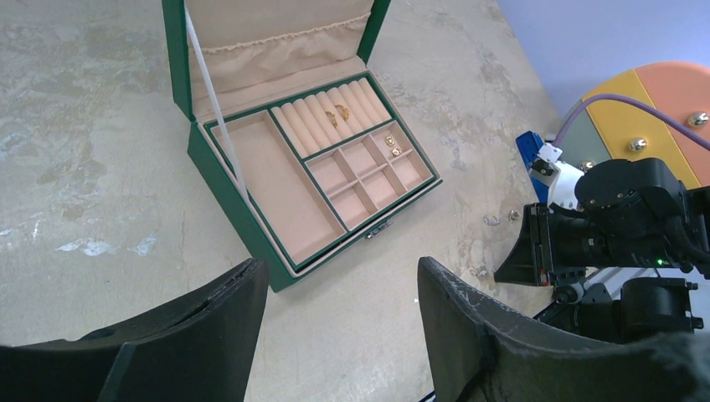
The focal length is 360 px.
Distance of the point at (511, 58) from the lens?
A. 741 mm
B. 3266 mm
C. 1556 mm

A. 741 mm

How far back from the lens is the point at (603, 312)?
A. 1269 mm
B. 792 mm
C. 495 mm

C. 495 mm

What's the front-to-back distance from the point at (254, 212) to the point at (373, 103), relative to the camera?
A. 259 mm
B. 120 mm
C. 177 mm

B. 120 mm

the depth at the point at (126, 95)?
A. 357 mm
B. 174 mm

A. 357 mm

Is the point at (81, 204) out past 200 mm from the camera?
A. No
B. Yes

B. Yes

